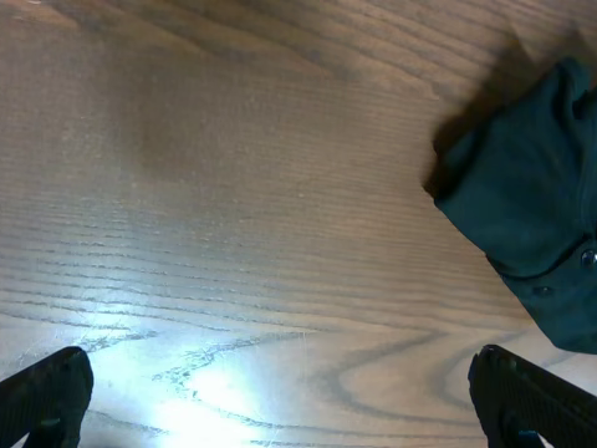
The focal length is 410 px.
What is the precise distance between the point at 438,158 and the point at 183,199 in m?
0.19

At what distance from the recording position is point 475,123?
32.0cm

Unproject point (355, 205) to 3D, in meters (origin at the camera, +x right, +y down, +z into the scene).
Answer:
(0.041, -0.013, 0.296)

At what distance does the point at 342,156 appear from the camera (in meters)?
0.29

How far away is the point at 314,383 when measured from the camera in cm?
30.1

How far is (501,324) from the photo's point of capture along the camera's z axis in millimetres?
352

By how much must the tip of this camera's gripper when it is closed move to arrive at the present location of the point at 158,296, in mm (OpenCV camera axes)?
(-86, 13, 163)

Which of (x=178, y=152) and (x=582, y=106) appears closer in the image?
(x=178, y=152)

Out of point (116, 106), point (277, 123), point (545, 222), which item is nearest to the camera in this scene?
point (116, 106)

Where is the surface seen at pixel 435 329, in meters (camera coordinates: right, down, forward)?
(0.111, 0.085, 0.330)

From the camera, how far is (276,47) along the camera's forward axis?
0.868 ft

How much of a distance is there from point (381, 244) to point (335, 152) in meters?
0.08

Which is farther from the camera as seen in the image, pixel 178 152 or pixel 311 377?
pixel 311 377

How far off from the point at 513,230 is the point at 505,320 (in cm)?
10.1

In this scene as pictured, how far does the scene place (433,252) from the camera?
321mm

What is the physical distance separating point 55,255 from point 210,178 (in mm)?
105

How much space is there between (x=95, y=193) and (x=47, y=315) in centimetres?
8.0

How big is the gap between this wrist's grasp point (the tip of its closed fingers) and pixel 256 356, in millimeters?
200

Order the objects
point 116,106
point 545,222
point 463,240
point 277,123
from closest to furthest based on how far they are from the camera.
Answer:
point 116,106 → point 277,123 → point 545,222 → point 463,240

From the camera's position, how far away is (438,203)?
30.0 cm

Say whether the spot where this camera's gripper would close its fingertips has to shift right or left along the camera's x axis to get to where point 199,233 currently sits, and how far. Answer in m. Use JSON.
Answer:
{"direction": "left", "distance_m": 0.060}

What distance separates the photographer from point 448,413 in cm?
34.5

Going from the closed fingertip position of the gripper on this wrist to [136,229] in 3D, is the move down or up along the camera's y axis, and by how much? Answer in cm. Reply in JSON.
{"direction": "up", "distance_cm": 3.0}

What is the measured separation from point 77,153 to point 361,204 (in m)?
0.19

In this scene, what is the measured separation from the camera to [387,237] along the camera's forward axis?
30.7cm

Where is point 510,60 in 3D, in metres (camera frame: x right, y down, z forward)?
(0.167, -0.130, 0.323)

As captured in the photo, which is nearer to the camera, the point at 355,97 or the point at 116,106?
the point at 116,106
